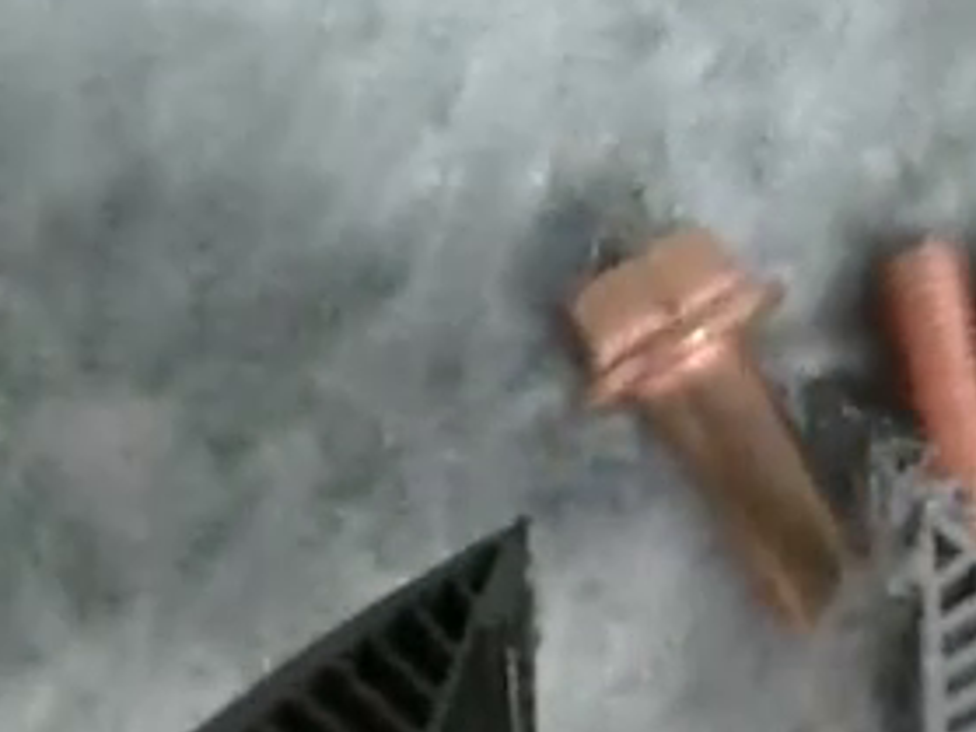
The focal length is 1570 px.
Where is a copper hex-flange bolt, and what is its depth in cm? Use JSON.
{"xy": [659, 320], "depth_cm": 14.0}
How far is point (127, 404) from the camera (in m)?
0.144
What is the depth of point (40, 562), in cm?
14.2
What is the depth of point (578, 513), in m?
0.148
